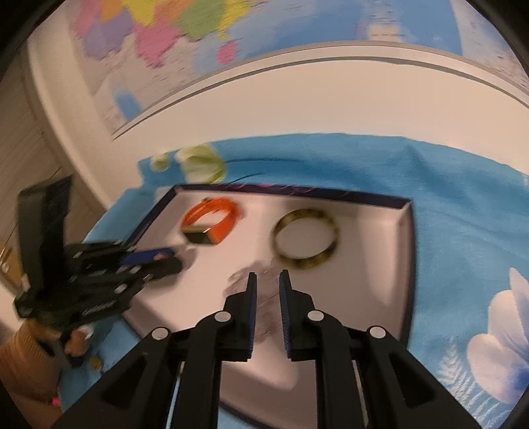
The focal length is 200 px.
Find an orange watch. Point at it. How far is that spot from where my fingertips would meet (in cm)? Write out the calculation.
Where the fingertips would meet: at (267, 283), depth ≈ 12.9 cm
Orange watch: at (197, 234), depth ≈ 19.8 cm
Forward = object depth − fingertip depth = 19.8 − 12.9 = 6.9 cm
Right of the fingertips ≈ -7.1 cm
Down from the fingertips ≈ -3.0 cm
Total distance = √(forward² + right² + down²) = √(6.9² + (-7.1)² + (-3.0)²) = 10.3 cm
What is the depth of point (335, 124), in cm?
20.7
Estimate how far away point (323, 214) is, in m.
0.182
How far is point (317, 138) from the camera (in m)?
0.221
